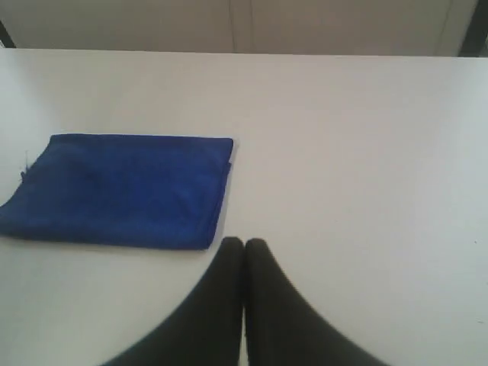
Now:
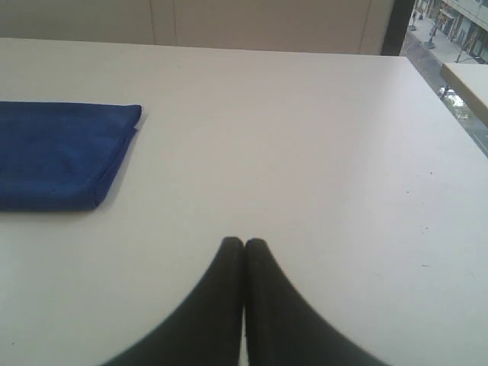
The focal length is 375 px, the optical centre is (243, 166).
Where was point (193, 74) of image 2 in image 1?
[274, 92]
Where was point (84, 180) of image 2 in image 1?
[197, 222]
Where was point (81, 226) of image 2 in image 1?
[199, 264]
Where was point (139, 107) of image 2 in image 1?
[231, 140]
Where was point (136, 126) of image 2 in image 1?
[230, 160]
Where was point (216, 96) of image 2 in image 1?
[297, 120]
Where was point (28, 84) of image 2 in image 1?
[137, 111]
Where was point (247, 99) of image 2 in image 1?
[326, 123]
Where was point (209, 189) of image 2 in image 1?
[295, 230]
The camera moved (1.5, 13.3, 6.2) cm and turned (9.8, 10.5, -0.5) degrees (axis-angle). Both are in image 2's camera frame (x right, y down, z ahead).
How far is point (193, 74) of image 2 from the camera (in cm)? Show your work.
Same point in image 1: (274, 92)
Lens distortion: small
Corrected for the turn = (274, 92) rotated by (-9.8, -10.5, 0.5) degrees = (205, 157)
Parallax in y = 157 - 74 = 83 px
Pixels from centre = 157 - 166 = -9 px
Depth = (focal length * move down - pixels from centre * move ahead) / parallax = (375 * 13.3 - (-9) * 6.2) / 83 = (4987.5 - (-55.8)) / 83 = 5043.3 / 83 = 60.8 cm
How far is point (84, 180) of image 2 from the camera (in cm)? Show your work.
Same point in image 1: (197, 222)
Lens distortion: small
Corrected for the turn = (197, 222) rotated by (-9.8, -10.5, 0.5) degrees = (120, 293)
Parallax in y = 293 - 180 = 113 px
Pixels from centre = 293 - 166 = 127 px
Depth = (focal length * move down - pixels from centre * move ahead) / parallax = (375 * 13.3 - 127 * 6.2) / 113 = (4987.5 - 787.4) / 113 = 4200.1 / 113 = 37.2 cm
